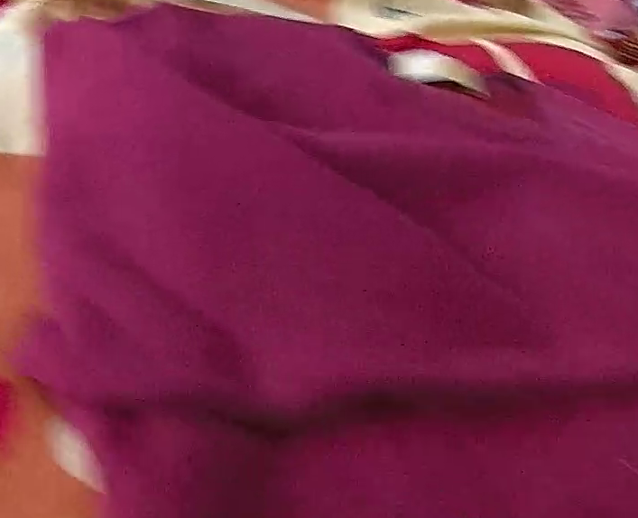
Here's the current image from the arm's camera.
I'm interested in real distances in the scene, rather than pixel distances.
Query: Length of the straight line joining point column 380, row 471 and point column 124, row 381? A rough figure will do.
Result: 7 centimeters
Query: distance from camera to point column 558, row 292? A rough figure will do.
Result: 19 centimeters
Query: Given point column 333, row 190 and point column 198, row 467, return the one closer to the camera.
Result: point column 198, row 467
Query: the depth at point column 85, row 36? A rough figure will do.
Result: 19 centimeters
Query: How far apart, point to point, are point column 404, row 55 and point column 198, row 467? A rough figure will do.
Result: 27 centimeters
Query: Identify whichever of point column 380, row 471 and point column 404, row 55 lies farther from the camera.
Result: point column 404, row 55
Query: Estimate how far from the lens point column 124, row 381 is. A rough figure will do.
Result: 13 centimeters
